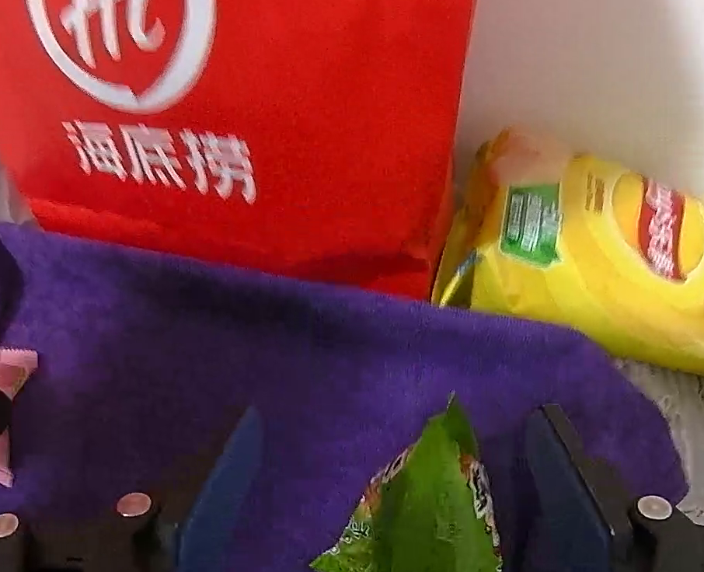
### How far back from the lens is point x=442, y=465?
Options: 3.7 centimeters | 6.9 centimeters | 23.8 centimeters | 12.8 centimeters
12.8 centimeters

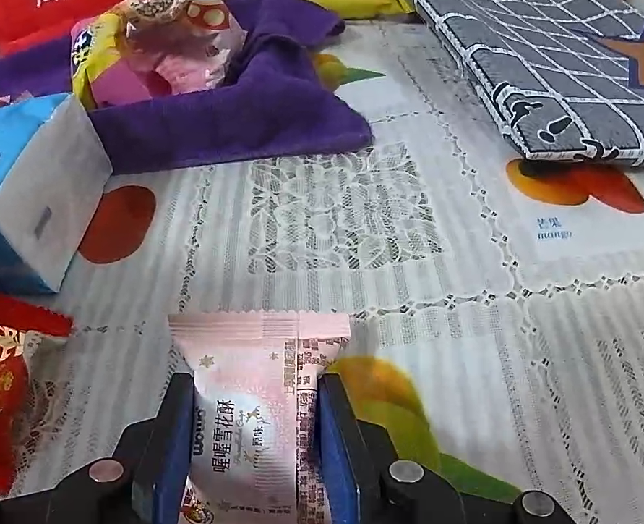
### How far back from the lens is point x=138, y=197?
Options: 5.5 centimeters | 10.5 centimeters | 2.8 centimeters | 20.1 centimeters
20.1 centimeters

